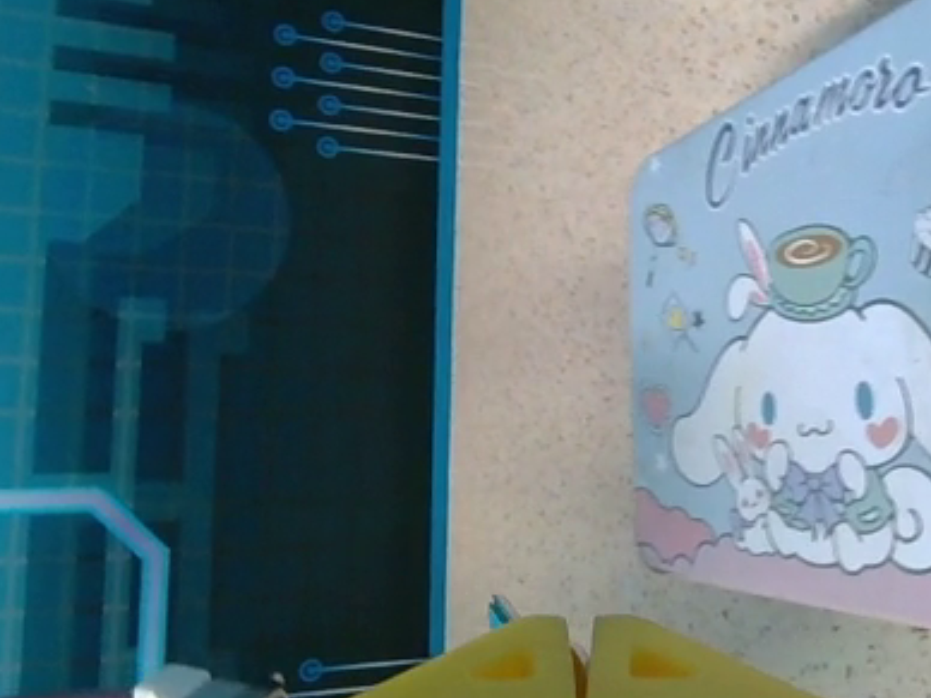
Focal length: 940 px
If the photo were mistakenly rotated 180 degrees and then flipped top-to-bottom, which side of centre would the cartoon character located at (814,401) be on, right or left?
=> Left
Should a person facing the camera turn left to look at the cartoon character?
=> Yes
